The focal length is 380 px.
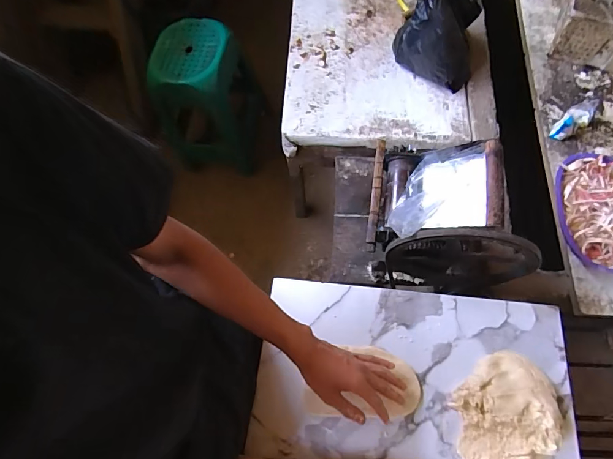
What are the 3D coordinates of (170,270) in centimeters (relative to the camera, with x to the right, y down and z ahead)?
(-15.7, 4.7, 45.2)

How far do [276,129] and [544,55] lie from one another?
39.13 inches

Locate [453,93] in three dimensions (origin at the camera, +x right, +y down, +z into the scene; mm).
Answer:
(439, -404, 1105)

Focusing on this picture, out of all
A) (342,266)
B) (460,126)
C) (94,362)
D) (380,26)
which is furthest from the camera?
(380,26)

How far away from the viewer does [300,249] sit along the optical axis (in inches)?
61.39

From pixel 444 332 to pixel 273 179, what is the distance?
3.738 feet

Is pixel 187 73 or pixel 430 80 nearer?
pixel 430 80

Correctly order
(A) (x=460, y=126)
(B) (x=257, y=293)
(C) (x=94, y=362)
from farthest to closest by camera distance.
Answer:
(A) (x=460, y=126), (B) (x=257, y=293), (C) (x=94, y=362)

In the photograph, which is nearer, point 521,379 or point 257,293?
point 257,293

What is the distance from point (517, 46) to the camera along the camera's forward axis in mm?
1120

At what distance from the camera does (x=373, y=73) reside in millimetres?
1166

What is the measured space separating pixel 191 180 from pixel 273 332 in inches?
47.15

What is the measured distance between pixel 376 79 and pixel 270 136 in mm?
594

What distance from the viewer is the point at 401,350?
61.7 centimetres

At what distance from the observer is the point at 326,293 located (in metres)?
0.663

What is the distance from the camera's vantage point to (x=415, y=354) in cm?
61.1

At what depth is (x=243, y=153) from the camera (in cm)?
160.3

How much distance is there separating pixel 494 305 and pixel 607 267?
0.362 meters

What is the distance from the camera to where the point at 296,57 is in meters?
1.195

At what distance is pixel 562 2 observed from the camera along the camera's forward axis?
46.49 inches

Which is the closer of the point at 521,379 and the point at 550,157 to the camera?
the point at 521,379

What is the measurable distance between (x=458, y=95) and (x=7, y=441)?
1.198m

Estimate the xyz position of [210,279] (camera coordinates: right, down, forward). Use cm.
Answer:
(-11.3, 6.0, 46.2)
